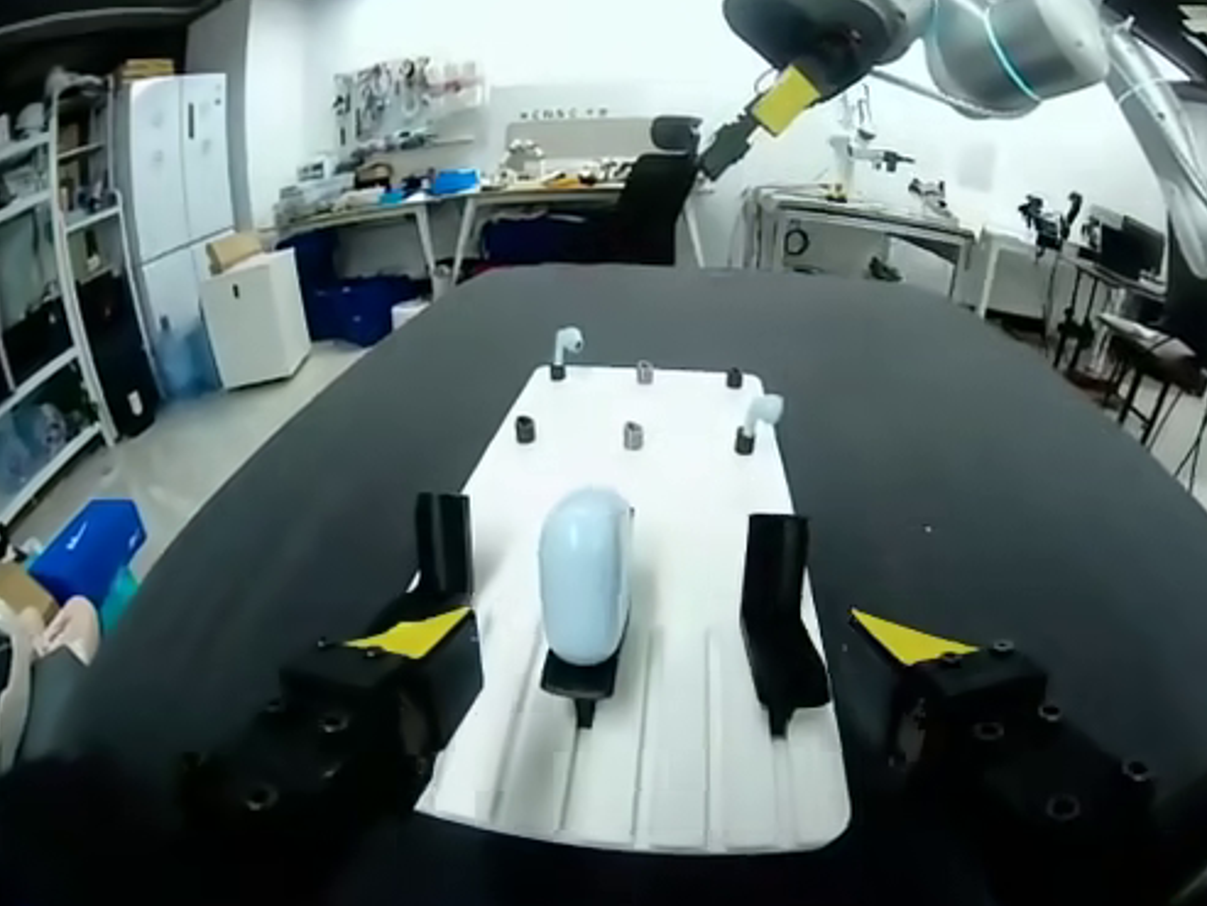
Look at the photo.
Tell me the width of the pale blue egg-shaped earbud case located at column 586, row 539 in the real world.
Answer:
2.4 centimeters
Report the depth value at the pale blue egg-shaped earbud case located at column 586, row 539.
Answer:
13.6 centimeters
